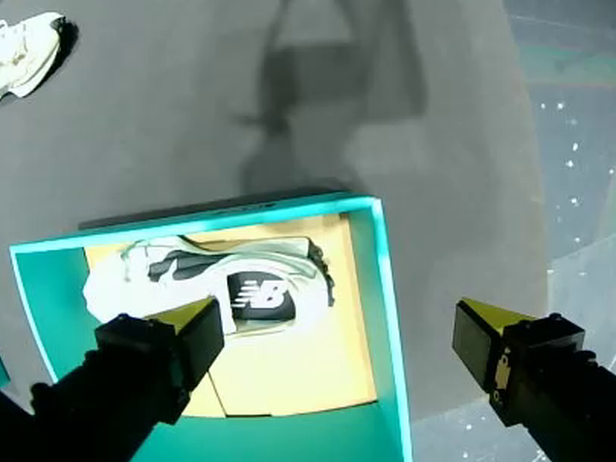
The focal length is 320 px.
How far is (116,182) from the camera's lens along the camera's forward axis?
35.9 cm

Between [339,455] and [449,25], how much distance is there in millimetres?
556

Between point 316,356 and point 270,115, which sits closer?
point 270,115

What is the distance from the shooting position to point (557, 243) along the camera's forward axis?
3.701 ft

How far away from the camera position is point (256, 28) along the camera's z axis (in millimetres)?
334

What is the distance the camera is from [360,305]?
0.382m

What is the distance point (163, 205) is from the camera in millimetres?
364

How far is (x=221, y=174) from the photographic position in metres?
0.359

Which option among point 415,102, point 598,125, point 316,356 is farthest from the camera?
point 598,125

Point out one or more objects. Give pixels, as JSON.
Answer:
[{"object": "loose shoe", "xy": [8, 55]}, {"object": "boxed shoe", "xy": [229, 288]}]

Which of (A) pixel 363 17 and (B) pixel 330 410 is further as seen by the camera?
(B) pixel 330 410

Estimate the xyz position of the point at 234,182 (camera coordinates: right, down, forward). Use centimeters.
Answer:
(-8.5, -5.4, 36.1)

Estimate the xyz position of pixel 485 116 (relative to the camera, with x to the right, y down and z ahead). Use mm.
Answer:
(227, -144, 351)

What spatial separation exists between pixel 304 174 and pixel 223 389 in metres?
0.304

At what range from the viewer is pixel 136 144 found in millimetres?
353

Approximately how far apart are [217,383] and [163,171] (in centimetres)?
27.9

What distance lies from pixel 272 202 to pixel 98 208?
0.788 ft

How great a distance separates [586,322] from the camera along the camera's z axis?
3.919ft
